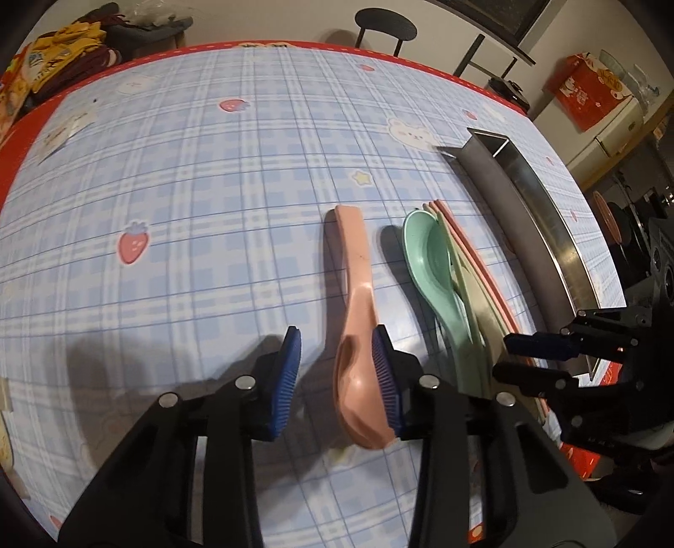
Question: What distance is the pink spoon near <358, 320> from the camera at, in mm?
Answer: Depth: 135 mm.

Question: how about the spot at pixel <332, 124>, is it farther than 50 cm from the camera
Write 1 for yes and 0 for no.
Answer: 0

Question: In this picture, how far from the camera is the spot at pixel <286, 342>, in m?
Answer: About 0.104 m from the camera.

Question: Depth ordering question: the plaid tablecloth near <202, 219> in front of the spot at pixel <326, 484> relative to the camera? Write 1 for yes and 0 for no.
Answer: 0

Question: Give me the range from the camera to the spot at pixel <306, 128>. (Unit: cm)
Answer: 20.6 cm or so.

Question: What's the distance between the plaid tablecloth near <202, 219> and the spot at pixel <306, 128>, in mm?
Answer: They're about 125 mm apart.

